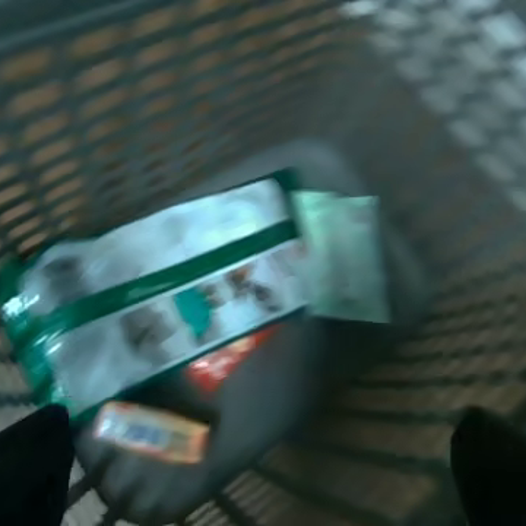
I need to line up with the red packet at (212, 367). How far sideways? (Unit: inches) left by 1.5
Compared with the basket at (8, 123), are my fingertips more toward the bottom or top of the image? bottom
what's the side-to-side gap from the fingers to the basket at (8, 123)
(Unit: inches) left by 5.1
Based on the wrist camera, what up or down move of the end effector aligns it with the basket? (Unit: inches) up by 1.2
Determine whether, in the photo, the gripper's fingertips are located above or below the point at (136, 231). below
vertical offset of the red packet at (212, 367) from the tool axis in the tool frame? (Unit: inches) down by 7.1
